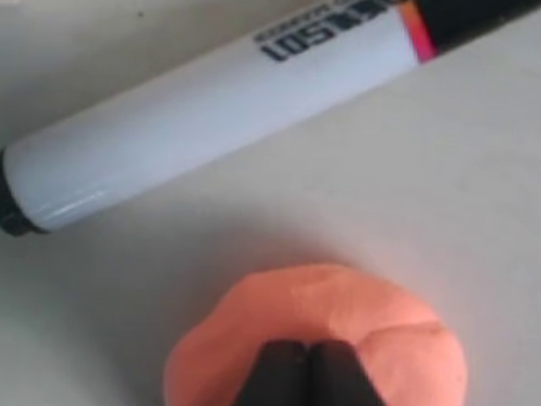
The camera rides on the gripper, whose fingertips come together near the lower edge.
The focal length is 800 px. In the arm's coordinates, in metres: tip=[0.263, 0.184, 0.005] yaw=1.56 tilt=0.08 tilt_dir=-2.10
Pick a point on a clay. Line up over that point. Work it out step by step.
Clay: at (413, 357)
Going straight down, the gripper lands at: (315, 335)
Offset right in the image ≈ 0.015 m
Offset up in the image ≈ 0.005 m (as if seen from straight overhead; perspective puts the point's pixel below the landing spot)
Image right, in the arm's axes = (cos(yaw), sin(yaw)) = (cos(1.56), sin(1.56)) = (0.011, 1.000)
Image up, in the arm's axes = (-sin(yaw), cos(yaw)) = (-1.000, 0.011)
Move = offset right · image right + offset up · image up = 0.015 · (0.011, 1.000) + 0.005 · (-1.000, 0.011) = (-0.005, 0.015) m
Goal = tip + move = (0.263, 0.184) + (-0.005, 0.015) = (0.258, 0.199) m
Length of the move = √((-0.005)² + 0.015²) = 0.016 m
Already lined up (within 0.02 m)? 0.016 < 0.02, so yes
